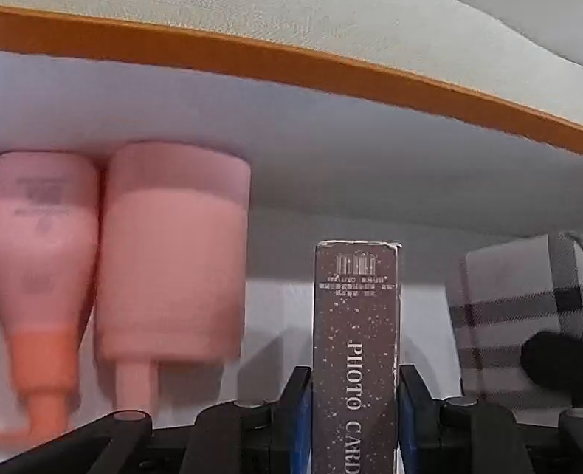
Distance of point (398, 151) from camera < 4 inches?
nope

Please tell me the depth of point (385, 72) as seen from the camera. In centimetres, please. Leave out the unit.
14.6

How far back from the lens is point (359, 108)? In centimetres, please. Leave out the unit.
16.4

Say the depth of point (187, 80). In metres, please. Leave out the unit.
0.147

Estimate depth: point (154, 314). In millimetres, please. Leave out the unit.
168

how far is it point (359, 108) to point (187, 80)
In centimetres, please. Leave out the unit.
5.2

